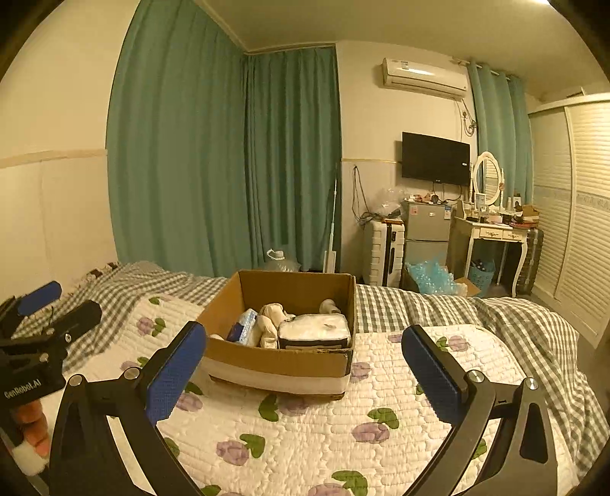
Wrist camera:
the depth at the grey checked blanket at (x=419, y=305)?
Looks like 0.49 meters.

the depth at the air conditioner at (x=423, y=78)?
Looks like 1.46 meters.

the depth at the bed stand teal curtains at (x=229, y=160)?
Looks like 1.74 meters.

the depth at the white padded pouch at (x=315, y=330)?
Looks like 0.26 meters.

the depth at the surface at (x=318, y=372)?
Looks like 0.25 meters.

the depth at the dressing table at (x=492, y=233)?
Looks like 1.51 meters.

